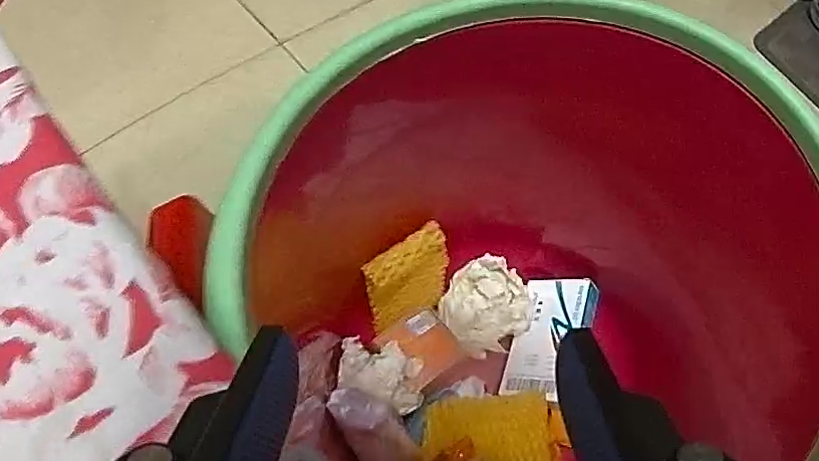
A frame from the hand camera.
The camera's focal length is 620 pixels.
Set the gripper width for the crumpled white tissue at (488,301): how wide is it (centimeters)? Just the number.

6.2

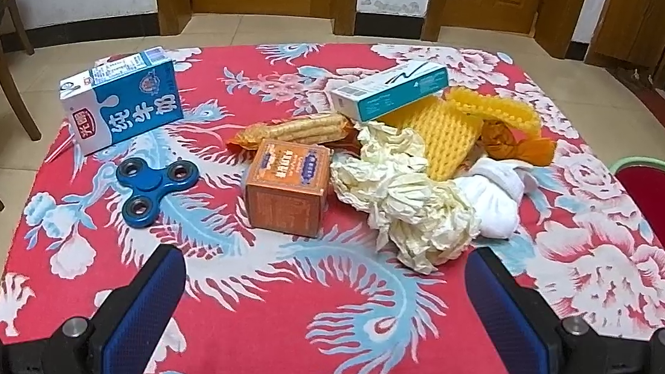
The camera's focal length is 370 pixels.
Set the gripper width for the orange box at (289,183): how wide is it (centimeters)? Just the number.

5.2

